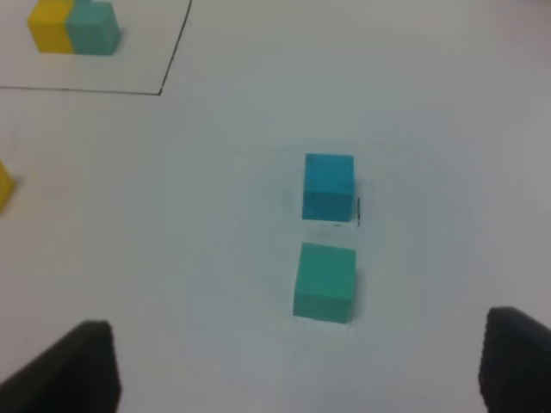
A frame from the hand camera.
The table located at (430, 103) lies at roughly 53.6cm from the camera.
Seen from the camera, of the point at (239, 62) and the point at (68, 286) the further one is the point at (239, 62).
From where the picture was taken, the point at (47, 98) is about 52.7cm away.
The z-distance from the camera to the point at (294, 350) is 36.9cm.
The estimated depth of the point at (390, 379) from the camera is 35.9cm.
Seen from the camera, the point at (12, 397) lies at a depth of 8.5cm.
The point at (470, 243) lies at roughly 42.9cm from the camera.
